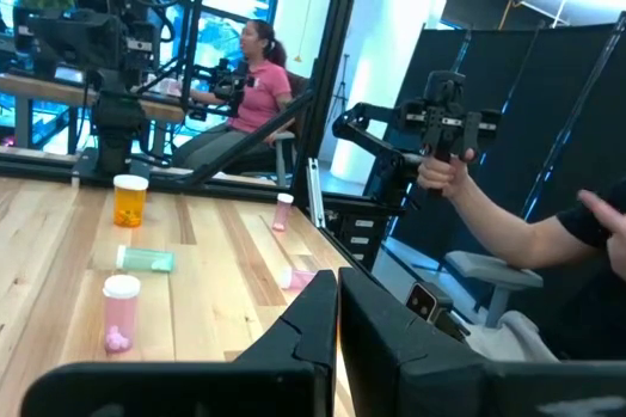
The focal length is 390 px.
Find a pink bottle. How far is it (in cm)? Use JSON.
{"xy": [121, 284], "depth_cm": 31.6}
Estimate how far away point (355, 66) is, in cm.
413.7
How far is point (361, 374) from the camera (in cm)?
8.0
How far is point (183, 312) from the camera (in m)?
0.401
